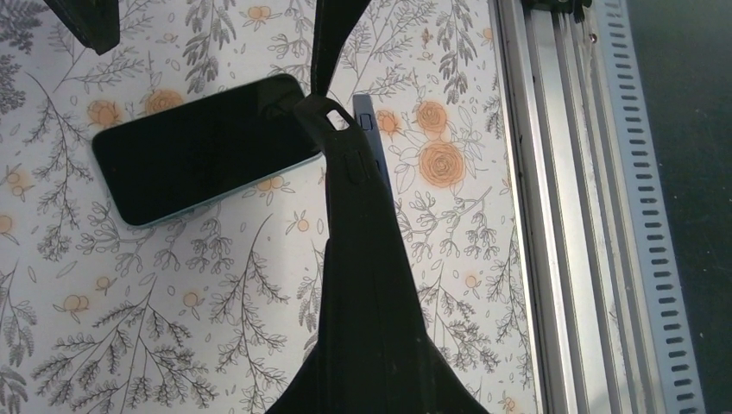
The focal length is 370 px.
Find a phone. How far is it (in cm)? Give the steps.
Location: (199, 150)
Endpoints: (191, 103), (222, 195)
Span in pixels = sqrt((222 - 191)^2 + (195 - 103)^2) = 97 px
True span: about 7.0 cm
Distance from the camera = focal length * true span / span in pixels = 370 * 7.0 / 97 = 26.7 cm
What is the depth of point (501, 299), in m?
0.29
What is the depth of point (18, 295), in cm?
22.9
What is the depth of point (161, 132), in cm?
25.5
